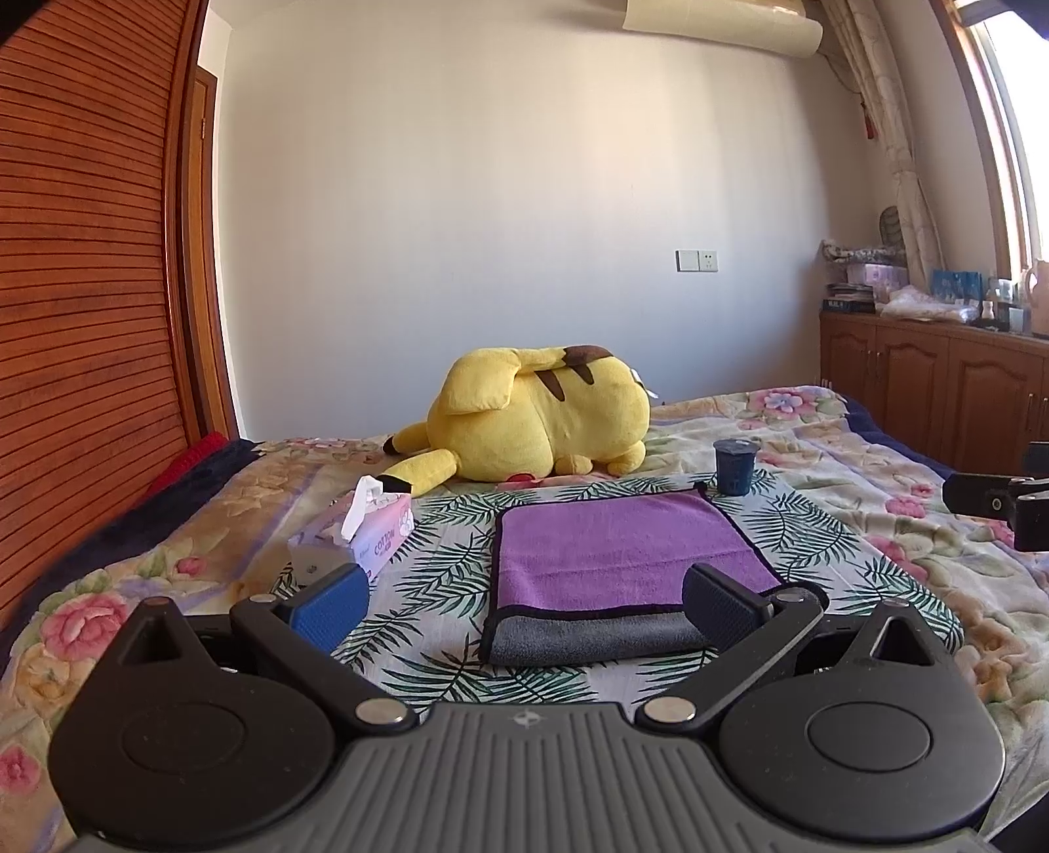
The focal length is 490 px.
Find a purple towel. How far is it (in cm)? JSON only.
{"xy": [588, 579], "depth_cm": 47.4}
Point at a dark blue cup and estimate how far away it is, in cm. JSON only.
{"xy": [733, 454], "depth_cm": 62.9}
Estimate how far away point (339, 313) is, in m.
1.747
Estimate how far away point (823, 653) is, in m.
0.080
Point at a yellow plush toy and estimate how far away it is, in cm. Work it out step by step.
Position in the image: (562, 410)
Opposite edges: (508, 348), (520, 474)
Span in pixels = sqrt((520 - 508)**2 + (474 - 348)**2) = 127 px
Real span ~ 21.7 cm
Depth = focal length * real span / span in pixels = 490 * 21.7 / 127 = 83.7 cm
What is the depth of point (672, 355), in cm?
184.1
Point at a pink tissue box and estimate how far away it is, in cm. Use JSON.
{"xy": [318, 549], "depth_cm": 46.8}
